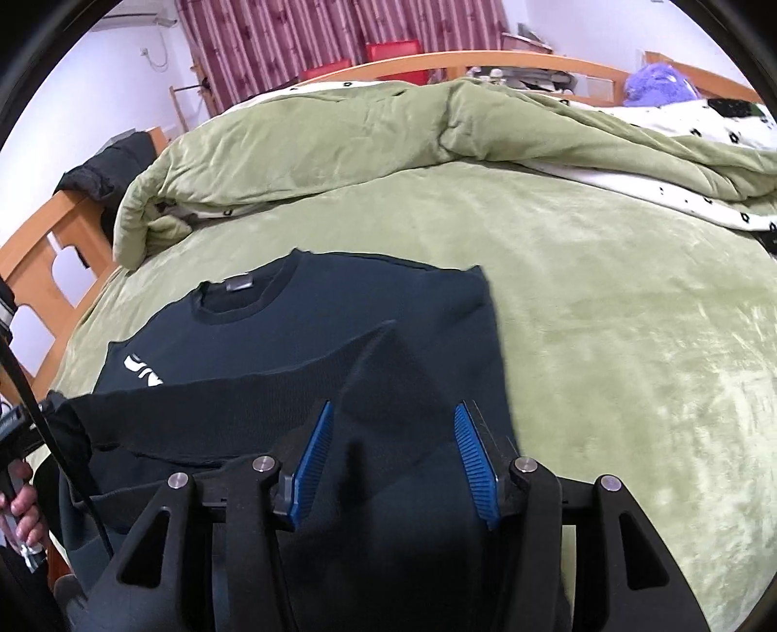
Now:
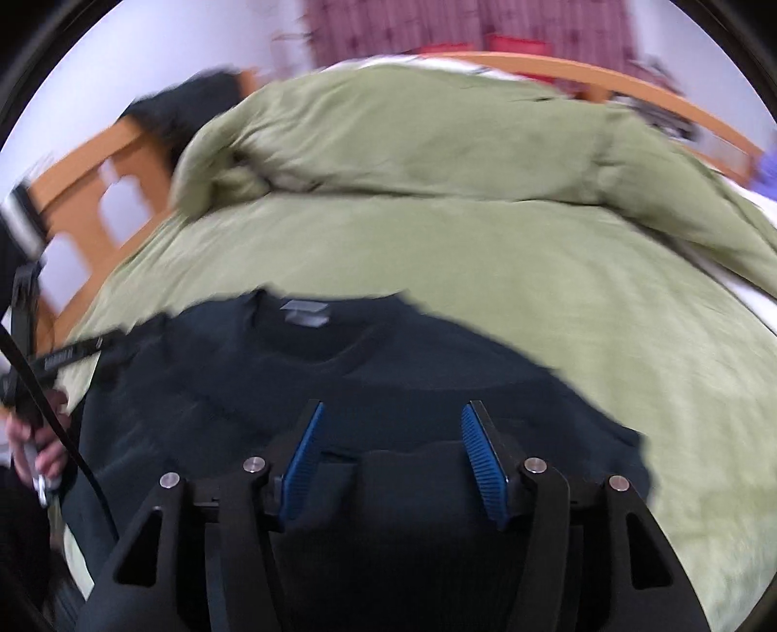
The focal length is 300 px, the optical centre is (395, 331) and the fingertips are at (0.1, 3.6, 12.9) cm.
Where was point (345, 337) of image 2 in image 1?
[265, 285]
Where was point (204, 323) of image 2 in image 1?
[165, 318]
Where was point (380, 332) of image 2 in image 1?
[286, 272]
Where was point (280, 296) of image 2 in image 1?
[219, 282]
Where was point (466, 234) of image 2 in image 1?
[346, 207]
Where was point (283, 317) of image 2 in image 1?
[222, 292]
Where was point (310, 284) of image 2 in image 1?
[239, 270]
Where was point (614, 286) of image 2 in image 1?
[462, 204]
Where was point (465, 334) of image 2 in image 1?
[345, 255]
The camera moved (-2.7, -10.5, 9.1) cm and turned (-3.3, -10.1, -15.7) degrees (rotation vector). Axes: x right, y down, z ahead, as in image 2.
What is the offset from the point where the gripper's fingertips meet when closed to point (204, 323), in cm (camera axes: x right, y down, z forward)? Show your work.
Same point in image 1: (165, 318)
Lens distortion: too large to triangulate
Depth: about 28.3 cm
Right of the camera: about -21.0 cm
Down from the camera: about -0.9 cm
Offset = (right, down, depth) - fingertips = (-21.0, -0.9, 28.3) - (0.1, 3.6, 12.9) = (-21.1, -4.5, 15.4) cm
Between the fingers? no
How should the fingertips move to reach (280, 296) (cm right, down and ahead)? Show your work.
Same point in image 1: (219, 282)
Lens distortion: too large to triangulate
Depth: about 29.8 cm
Right of the camera: about -12.1 cm
Down from the camera: about -3.6 cm
Offset = (right, down, depth) - fingertips = (-12.1, -3.6, 29.8) - (0.1, 3.6, 12.9) = (-12.2, -7.2, 16.9) cm
Between the fingers? no
